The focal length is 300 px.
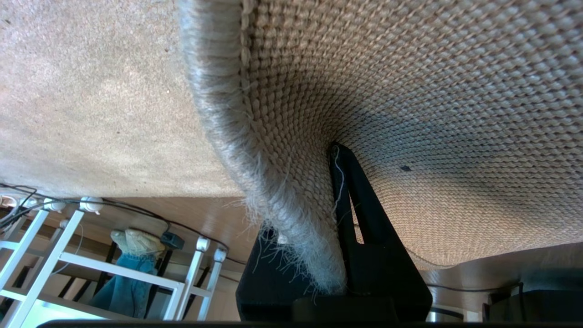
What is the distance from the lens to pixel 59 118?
0.381 m

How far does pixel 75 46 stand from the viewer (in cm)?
24.8

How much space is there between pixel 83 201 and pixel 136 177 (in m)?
0.343

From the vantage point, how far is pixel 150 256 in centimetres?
118.5

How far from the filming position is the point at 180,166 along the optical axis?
17.84 inches

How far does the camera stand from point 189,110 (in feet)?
1.015

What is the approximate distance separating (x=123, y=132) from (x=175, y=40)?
0.217 m

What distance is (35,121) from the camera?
403mm

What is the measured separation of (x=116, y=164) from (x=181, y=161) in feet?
0.494

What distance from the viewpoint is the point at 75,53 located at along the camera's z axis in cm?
25.7

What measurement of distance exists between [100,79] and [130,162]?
0.742 feet

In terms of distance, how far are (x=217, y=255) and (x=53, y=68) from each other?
2.995 feet

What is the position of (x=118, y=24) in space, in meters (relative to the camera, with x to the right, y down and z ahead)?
(-0.131, -0.109, 0.217)

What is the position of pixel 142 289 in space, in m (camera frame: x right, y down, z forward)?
(-0.603, 0.483, 1.168)

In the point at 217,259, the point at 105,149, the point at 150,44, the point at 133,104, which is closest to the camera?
the point at 150,44

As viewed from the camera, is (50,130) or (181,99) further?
(50,130)

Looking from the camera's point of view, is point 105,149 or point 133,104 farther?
point 105,149

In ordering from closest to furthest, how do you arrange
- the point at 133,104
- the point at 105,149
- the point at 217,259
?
the point at 133,104, the point at 105,149, the point at 217,259

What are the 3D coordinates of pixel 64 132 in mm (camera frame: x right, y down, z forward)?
(-329, -54, 417)

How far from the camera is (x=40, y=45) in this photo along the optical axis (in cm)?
25.4

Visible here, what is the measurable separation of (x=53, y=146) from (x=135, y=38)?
14.79 inches

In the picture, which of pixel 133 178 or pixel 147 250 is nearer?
pixel 133 178

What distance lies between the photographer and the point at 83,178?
0.618m
